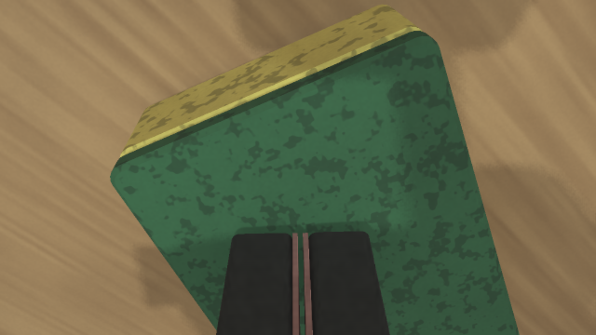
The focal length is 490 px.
vertical offset of the sponge from the tool axis in the end effector's frame (cm)? That's 2 cm up, gripper frame.
Sideways move to line up with point 417,15, please. Measure in cm. Looks like 3 cm to the right.
what's the in-plane offset to point 378,22 from the tool tip's line
Measure in cm. Shift it 2 cm to the right and 4 cm up.
How far should the hand move laterally to line up with point 526,200 (cm)? Best guess: 6 cm to the right.
Give me the range from the camera to the sponge. Measure in cm. Depth: 9 cm.
I want to point straight at point 417,15. In my camera view, up or down? Up from the camera's view.
